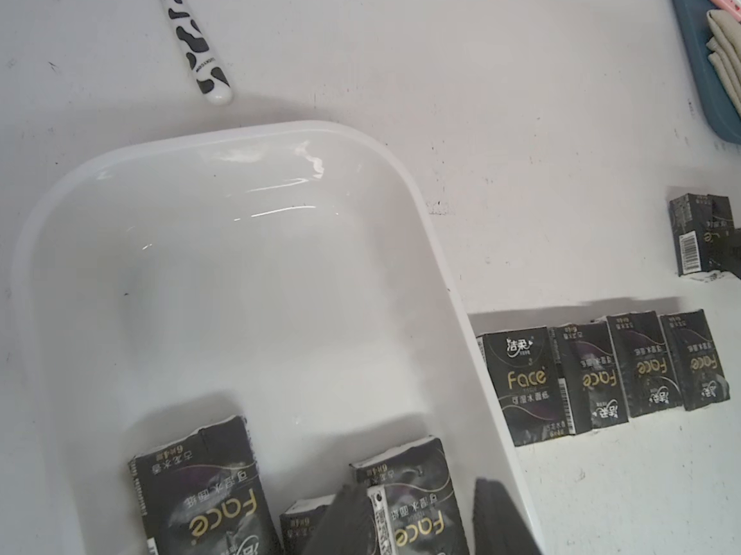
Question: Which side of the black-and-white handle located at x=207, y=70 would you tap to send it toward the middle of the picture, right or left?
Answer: left

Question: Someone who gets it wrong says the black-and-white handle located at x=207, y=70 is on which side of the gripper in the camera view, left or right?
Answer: right

